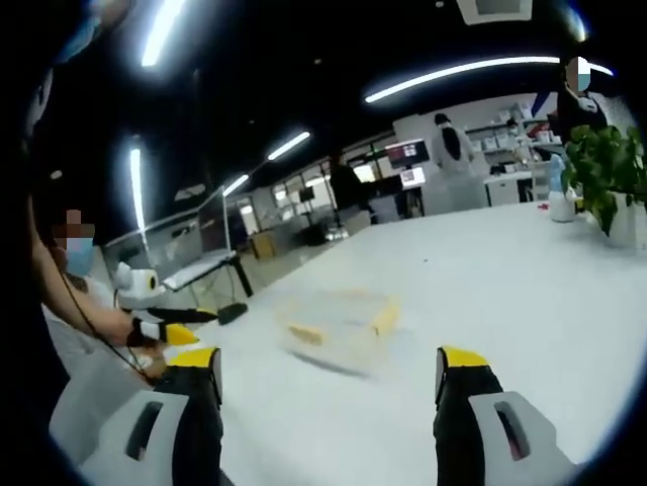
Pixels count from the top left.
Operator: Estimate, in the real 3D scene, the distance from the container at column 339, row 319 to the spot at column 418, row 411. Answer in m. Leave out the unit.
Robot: 0.25
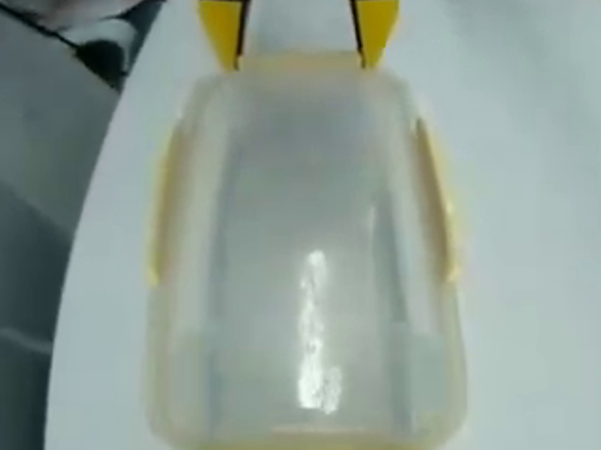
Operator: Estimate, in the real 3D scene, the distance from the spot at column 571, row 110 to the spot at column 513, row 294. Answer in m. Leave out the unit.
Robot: 0.20
